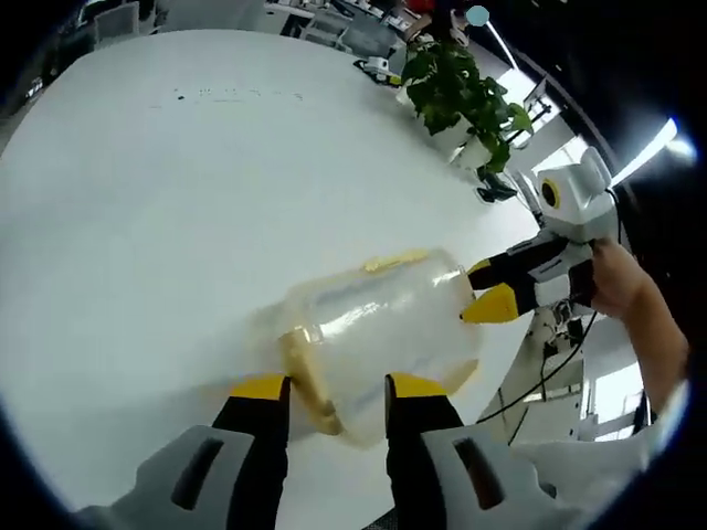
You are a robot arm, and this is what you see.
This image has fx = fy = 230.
<question>Give me the depth of the potted plant located at [458, 84]. Answer in inches. Answer in JSON.</question>
<answer>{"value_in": 13.7}</answer>
<question>point [208, 197] further than 10 inches from cam
Answer in JSON.</question>
<answer>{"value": false}</answer>
<question>For this image, determine the depth of the white table located at [165, 220]. Answer in inches. Answer in JSON.</question>
<answer>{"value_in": 6.2}</answer>
